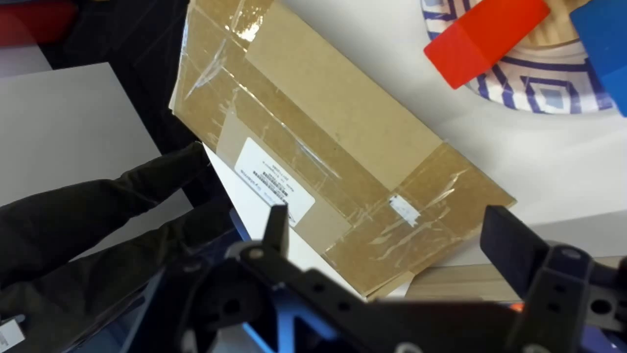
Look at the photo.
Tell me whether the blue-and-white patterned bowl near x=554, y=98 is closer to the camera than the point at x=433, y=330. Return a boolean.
False
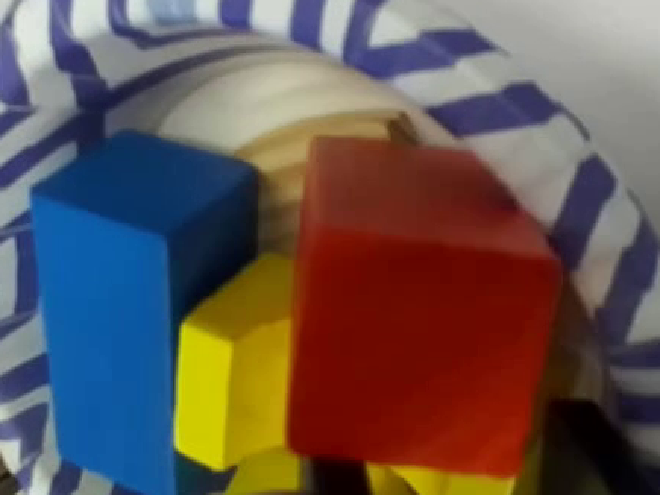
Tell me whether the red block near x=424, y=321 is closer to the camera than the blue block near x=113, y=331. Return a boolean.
True
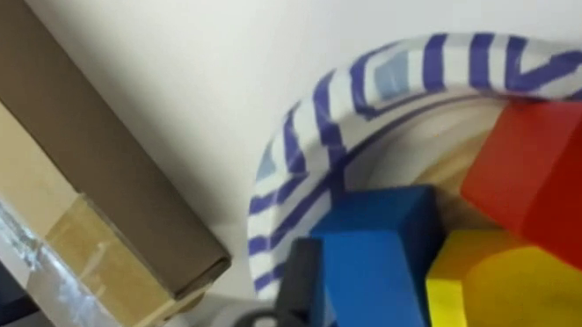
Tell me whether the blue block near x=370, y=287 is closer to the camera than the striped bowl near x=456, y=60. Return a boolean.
False
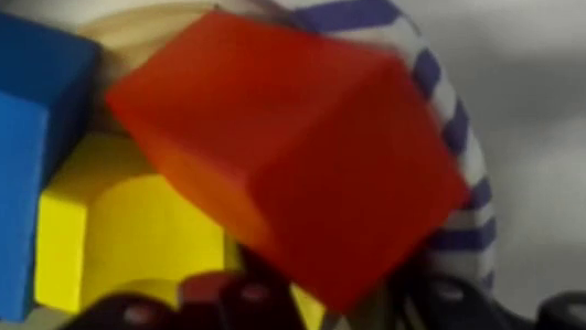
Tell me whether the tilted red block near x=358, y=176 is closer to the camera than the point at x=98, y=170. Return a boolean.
True
